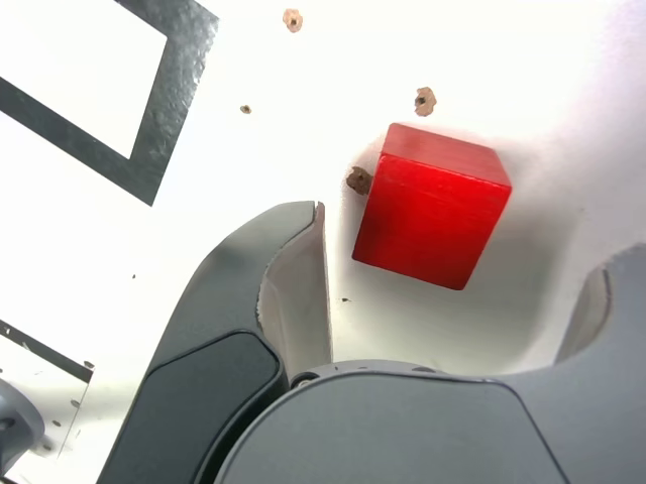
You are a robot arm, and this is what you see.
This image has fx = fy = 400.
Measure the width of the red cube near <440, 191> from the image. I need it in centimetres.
I'd put it at 3.9cm.
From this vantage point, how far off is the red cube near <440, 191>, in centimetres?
Looks like 11.9cm.
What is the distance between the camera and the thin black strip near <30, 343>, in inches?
It's about 11.5in away.
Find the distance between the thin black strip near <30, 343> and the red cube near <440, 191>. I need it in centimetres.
Roughly 31.9cm.
